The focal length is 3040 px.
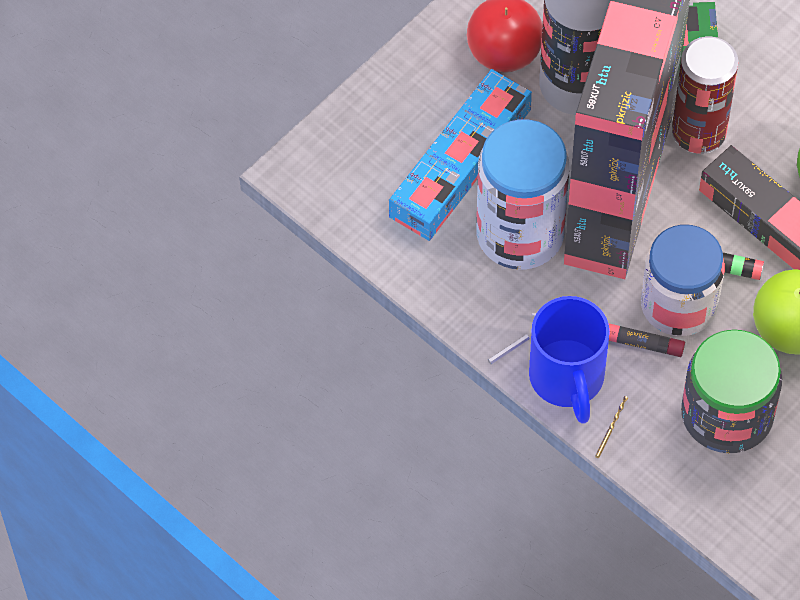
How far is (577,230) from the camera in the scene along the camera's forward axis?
110.68 inches

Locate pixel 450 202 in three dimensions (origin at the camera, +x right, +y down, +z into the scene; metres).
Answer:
(0.048, -0.092, 2.881)

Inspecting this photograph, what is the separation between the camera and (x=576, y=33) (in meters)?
2.825

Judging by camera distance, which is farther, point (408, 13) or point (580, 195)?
point (408, 13)

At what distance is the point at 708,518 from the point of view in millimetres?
2753

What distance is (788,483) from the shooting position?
2.768 m

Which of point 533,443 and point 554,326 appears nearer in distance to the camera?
point 554,326

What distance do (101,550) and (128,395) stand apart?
3.266ft

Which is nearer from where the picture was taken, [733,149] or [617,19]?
[617,19]

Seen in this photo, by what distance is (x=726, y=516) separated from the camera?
2.754m

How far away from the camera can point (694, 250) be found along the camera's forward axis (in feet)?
9.093

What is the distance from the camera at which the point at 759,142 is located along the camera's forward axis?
293.6 cm

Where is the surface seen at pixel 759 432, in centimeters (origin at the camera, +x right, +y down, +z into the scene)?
(32.6, 12.0, 275.5)

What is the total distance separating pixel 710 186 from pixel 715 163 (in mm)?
23

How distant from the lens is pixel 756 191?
112.88 inches

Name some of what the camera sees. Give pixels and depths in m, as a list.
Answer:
- box (456,156): 2.891 m

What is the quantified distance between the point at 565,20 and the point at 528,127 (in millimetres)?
115

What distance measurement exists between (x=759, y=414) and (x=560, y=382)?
0.183 meters
